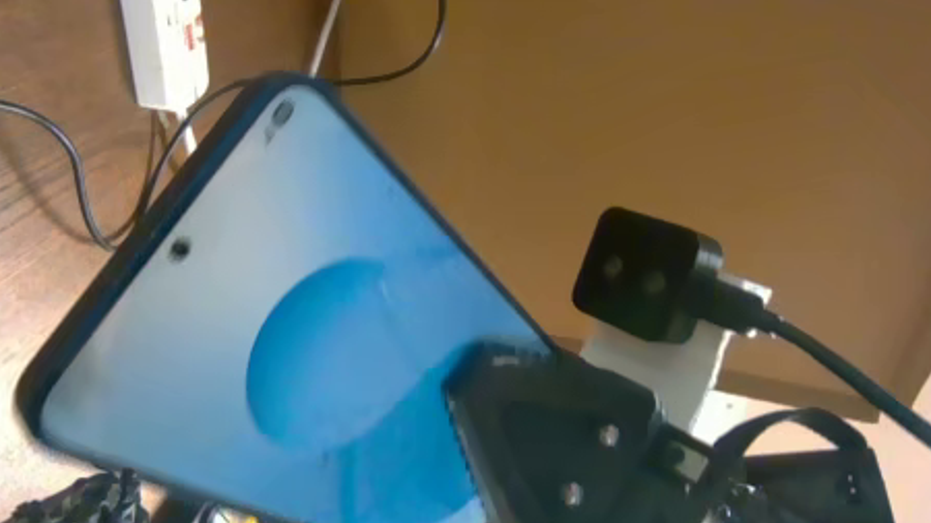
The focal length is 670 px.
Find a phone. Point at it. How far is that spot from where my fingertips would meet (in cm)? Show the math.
Where the fingertips would meet: at (443, 516), depth: about 9.5 cm
Phone: at (238, 368), depth: about 12.5 cm
Ahead = object depth - fingertip depth = 12.5 - 9.5 = 3.0 cm
Right of the fingertips: about -3.8 cm
Down from the fingertips: about -1.7 cm
Total distance = sqrt(ahead^2 + right^2 + down^2) = sqrt(3.0^2 + (-3.8)^2 + (-1.7)^2) = 5.1 cm
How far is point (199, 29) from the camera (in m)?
0.472
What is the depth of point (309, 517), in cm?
15.2
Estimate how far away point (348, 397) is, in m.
0.148
